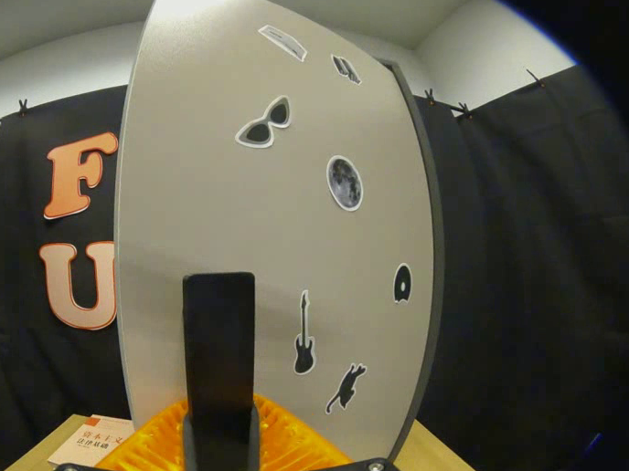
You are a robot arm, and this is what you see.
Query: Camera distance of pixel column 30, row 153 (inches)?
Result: 24.9
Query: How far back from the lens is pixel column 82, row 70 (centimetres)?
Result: 75.9
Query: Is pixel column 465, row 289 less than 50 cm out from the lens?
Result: Nope
